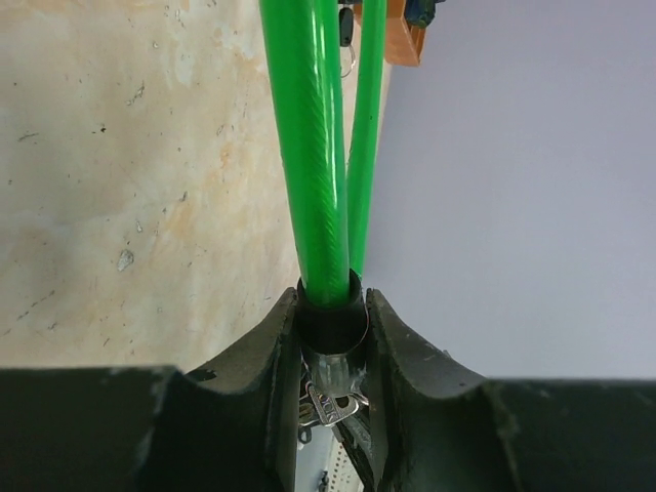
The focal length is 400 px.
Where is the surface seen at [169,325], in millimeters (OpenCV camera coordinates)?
(-83, 40, 203)

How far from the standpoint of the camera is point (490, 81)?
68.6 cm

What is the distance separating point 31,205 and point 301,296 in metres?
0.086

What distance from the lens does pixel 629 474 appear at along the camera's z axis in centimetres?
3.0

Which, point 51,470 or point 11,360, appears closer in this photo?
point 51,470

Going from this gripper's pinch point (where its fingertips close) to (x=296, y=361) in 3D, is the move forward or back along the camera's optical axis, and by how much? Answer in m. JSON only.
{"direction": "back", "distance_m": 0.035}

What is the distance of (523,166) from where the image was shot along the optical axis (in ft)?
2.304

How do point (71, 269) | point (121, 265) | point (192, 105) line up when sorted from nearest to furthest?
1. point (71, 269)
2. point (121, 265)
3. point (192, 105)

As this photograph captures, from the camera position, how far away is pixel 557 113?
67.2cm

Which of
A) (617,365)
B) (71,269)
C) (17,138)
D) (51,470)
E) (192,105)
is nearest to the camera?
(51,470)

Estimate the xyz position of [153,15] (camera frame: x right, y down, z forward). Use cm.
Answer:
(-6.7, -8.6, 14.8)

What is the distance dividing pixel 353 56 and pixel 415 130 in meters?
0.379

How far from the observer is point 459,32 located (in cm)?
68.0

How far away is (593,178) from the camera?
67.9 centimetres

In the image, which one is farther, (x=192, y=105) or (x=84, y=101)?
(x=192, y=105)

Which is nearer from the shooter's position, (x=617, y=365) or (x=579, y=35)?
(x=579, y=35)

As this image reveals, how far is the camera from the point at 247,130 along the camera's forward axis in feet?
0.780

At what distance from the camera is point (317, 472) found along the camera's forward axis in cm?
80.9

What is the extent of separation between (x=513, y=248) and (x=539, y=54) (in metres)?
0.332

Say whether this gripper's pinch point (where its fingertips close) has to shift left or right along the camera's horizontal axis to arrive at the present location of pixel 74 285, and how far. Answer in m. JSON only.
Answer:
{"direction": "left", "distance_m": 0.093}

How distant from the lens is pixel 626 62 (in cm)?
63.3

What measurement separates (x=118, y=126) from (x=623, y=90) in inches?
30.33

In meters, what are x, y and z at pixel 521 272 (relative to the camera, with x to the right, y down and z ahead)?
(0.349, 0.047, 0.741)

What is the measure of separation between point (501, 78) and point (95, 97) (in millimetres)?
702

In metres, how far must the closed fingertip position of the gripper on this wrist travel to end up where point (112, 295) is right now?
0.090

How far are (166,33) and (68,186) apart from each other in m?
0.073

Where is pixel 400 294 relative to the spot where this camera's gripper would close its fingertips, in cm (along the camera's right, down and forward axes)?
(13.4, 7.8, 66.0)
